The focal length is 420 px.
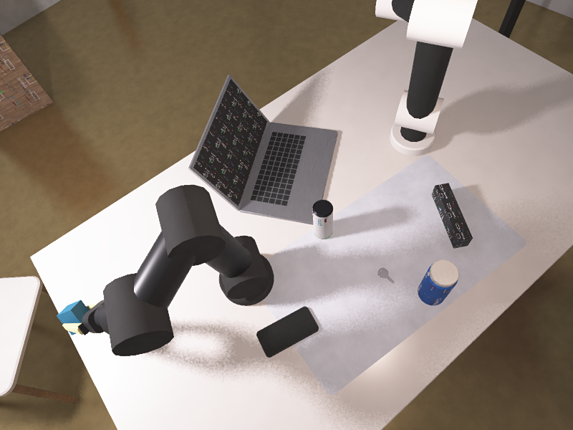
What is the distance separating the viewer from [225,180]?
1.185m

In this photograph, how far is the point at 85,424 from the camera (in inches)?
70.71

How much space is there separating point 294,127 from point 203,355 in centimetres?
74.8

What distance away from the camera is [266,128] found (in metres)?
1.364

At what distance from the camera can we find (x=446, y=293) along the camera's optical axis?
96.9cm

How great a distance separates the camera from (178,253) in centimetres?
76.5

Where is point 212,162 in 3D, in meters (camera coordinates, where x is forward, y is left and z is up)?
(1.149, 0.204, 0.145)

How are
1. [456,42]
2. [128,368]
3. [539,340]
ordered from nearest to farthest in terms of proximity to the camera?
[456,42], [128,368], [539,340]

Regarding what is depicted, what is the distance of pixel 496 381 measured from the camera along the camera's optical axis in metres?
1.740

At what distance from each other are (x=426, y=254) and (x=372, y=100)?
574mm

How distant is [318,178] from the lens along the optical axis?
1.255m

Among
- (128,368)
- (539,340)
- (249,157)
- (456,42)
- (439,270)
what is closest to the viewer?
(456,42)

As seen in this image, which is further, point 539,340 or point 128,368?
point 539,340

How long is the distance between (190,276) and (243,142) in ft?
1.410

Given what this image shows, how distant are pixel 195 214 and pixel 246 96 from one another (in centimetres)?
64.5

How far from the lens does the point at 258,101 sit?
2637 mm

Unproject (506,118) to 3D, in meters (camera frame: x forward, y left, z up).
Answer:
(1.320, -0.694, 0.304)

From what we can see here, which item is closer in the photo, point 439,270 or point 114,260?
point 439,270

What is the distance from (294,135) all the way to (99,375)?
87.1cm

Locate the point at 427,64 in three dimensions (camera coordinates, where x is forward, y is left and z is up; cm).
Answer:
(93.0, -31.3, 33.6)

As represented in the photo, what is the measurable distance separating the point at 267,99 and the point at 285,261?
1721mm

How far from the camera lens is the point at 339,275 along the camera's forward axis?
111.3cm
